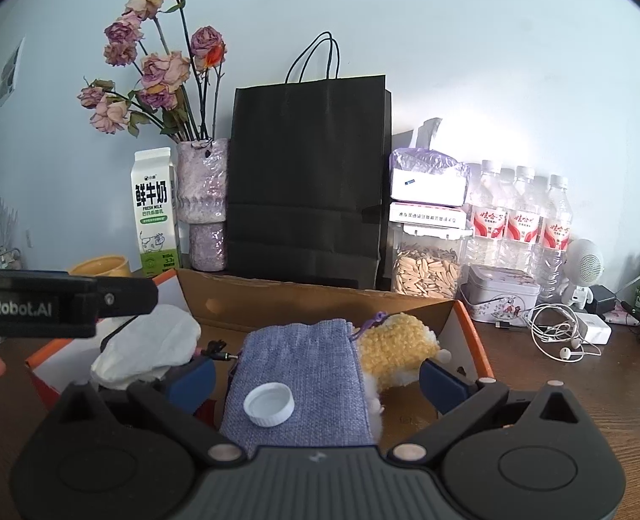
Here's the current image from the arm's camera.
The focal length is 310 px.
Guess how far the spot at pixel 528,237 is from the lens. approximately 42.4 cm
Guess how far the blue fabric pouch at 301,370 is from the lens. approximately 20.5 cm
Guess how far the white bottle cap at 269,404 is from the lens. approximately 16.9 cm
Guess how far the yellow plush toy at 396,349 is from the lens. approximately 22.6 cm
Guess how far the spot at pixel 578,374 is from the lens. approximately 26.3 cm
